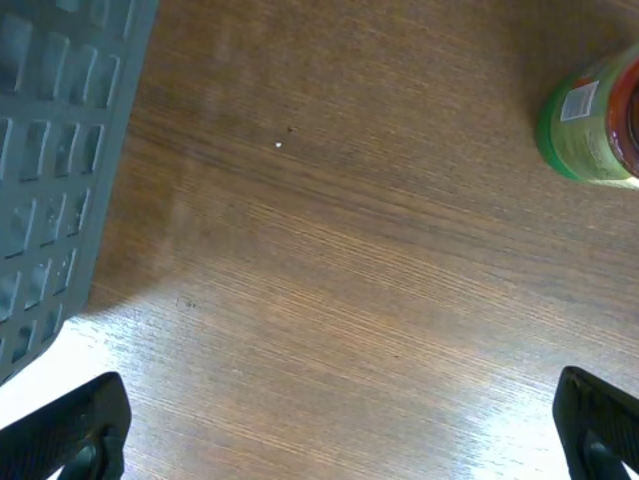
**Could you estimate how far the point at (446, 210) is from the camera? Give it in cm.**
roughly 26.9 cm

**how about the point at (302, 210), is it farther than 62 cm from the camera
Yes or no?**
no

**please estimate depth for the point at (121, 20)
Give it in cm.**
roughly 23.1 cm

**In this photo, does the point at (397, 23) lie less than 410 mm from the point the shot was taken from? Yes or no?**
yes

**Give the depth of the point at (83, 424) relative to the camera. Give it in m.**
roughly 0.085 m

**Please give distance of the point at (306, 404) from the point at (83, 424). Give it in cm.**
roughly 24.0 cm

